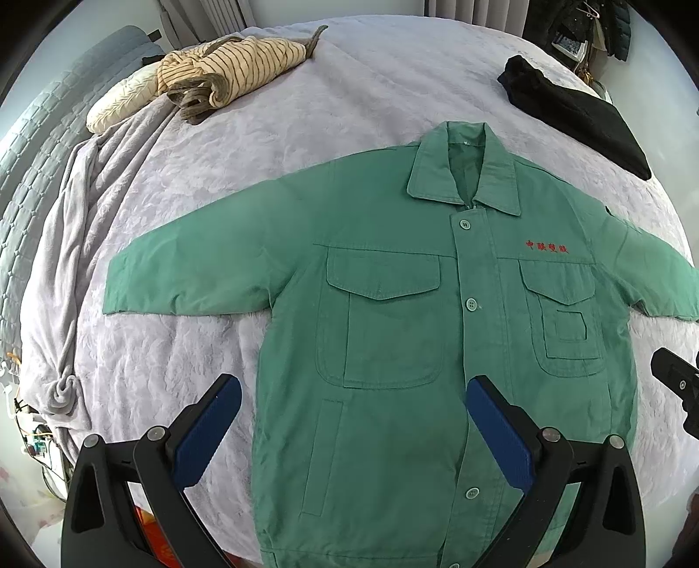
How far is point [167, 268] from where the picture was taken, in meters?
Close to 0.377 m.
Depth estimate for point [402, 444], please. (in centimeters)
Roughly 24.7 cm from the viewpoint.
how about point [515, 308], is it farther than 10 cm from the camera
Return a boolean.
true
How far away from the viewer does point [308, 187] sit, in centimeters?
It's about 38.1 cm away.
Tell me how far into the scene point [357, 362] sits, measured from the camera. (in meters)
That's 0.291 m.
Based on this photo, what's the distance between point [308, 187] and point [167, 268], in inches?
Best guess: 10.7 in.
